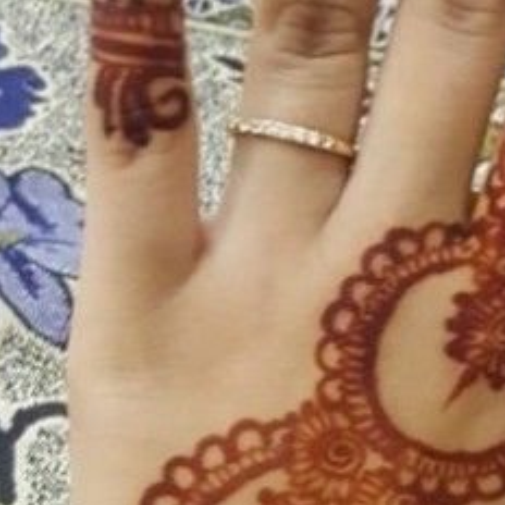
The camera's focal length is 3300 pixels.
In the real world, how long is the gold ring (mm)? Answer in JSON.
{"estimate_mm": 18}
